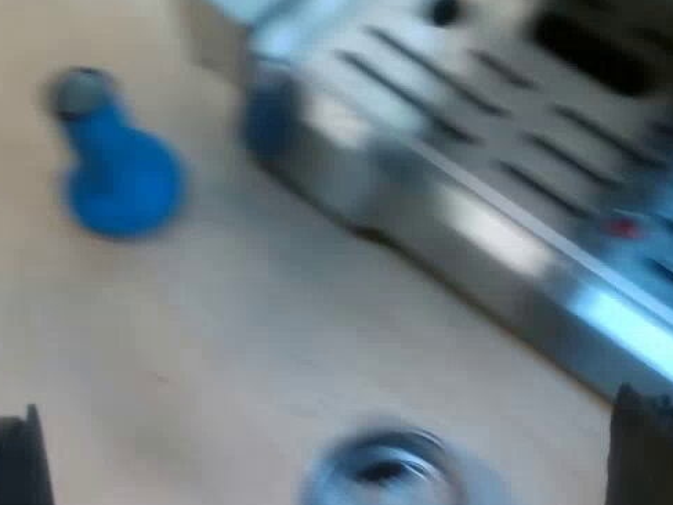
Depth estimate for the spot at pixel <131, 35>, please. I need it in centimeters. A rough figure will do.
41 cm
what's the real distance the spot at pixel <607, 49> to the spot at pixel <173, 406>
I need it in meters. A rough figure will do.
0.21 m
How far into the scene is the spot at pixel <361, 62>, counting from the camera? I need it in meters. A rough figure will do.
0.31 m
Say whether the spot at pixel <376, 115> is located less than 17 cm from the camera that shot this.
no
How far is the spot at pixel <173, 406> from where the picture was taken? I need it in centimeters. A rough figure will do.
32 cm
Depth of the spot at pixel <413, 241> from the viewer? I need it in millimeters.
322 mm
